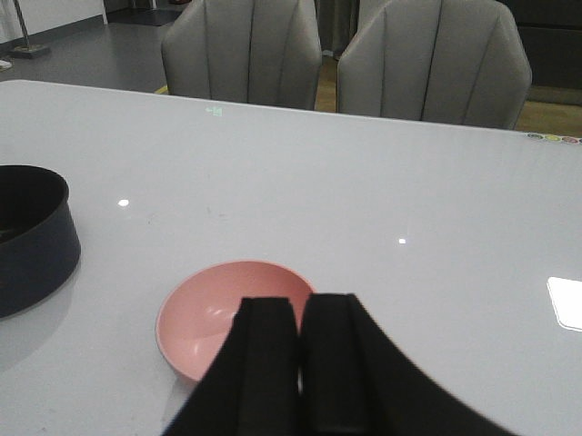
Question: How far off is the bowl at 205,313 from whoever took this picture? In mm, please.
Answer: 399 millimeters

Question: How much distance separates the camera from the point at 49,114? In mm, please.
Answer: 918 millimeters

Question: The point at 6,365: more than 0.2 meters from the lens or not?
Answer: Yes

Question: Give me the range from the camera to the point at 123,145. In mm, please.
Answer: 779 millimeters

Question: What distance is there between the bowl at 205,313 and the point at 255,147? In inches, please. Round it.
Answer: 16 inches

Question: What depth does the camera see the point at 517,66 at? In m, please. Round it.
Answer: 1.02 meters

